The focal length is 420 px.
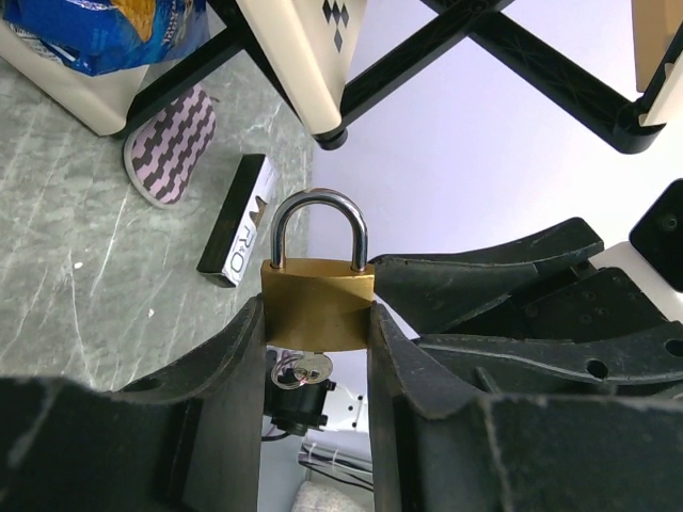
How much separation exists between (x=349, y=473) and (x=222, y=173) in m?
0.674

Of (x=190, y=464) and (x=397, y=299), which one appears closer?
(x=190, y=464)

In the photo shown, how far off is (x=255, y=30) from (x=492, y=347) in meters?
0.198

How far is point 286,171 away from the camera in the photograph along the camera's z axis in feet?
2.397

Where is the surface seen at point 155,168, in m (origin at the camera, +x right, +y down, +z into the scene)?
(-0.186, -0.091, 0.419)

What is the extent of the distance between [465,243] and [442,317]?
618 mm

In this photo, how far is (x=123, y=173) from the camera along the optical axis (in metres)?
0.405

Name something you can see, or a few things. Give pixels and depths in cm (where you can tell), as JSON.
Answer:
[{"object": "small silver key", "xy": [302, 370]}, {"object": "brass padlock", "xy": [318, 304], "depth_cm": 13.7}, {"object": "black box", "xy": [239, 221], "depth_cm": 54.0}]

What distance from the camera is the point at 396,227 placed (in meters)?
0.833

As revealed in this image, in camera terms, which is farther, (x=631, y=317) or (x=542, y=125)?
(x=542, y=125)

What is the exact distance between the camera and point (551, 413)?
0.033 metres

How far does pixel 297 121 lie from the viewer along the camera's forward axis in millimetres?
752

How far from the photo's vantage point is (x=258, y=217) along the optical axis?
57.9cm

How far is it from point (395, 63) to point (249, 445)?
0.290 meters

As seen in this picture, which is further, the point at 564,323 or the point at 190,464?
the point at 564,323

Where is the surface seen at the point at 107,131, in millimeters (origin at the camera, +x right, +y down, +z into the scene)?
(-205, -112, 364)

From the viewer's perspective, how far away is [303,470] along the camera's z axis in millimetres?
931

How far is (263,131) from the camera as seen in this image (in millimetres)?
644
